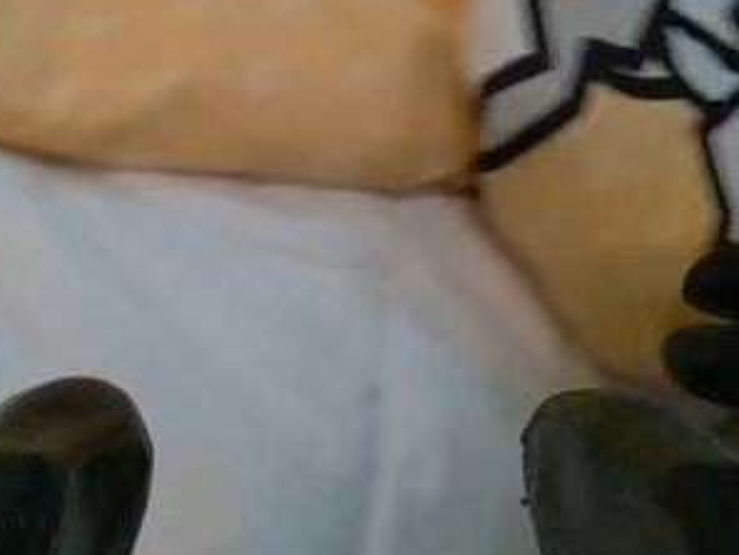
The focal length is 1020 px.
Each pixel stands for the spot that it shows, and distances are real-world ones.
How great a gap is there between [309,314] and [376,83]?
7.0cm

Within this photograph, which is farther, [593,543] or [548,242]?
[548,242]

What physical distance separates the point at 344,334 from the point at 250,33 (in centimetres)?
8.7

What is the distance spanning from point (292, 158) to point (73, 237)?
0.063 metres

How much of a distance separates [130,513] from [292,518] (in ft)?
0.479

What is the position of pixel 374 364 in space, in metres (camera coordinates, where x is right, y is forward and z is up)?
(0.001, 0.259, -0.022)

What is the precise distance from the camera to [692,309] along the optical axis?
10.32 inches

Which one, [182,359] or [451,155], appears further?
[451,155]

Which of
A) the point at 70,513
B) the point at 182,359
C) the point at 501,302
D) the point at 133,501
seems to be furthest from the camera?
the point at 501,302

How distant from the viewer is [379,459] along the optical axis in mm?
253

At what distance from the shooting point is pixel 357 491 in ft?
0.815

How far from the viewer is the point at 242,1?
28.1 cm

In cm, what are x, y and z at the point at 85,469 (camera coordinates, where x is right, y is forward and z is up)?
(-2.3, 8.0, -1.6)

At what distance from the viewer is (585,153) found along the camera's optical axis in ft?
0.882

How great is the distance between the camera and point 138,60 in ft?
0.876

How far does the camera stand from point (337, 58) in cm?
28.1

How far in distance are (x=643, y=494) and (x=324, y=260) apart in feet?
0.620

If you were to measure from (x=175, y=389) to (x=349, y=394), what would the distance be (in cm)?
4.5

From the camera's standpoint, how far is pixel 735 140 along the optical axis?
26.9 centimetres

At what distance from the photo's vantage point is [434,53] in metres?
0.288

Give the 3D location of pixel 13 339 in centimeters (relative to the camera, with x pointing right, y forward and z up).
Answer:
(-8.2, 22.5, -1.4)

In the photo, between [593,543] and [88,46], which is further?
[88,46]

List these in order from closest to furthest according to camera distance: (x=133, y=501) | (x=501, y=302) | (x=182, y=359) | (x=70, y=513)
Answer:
1. (x=70, y=513)
2. (x=133, y=501)
3. (x=182, y=359)
4. (x=501, y=302)
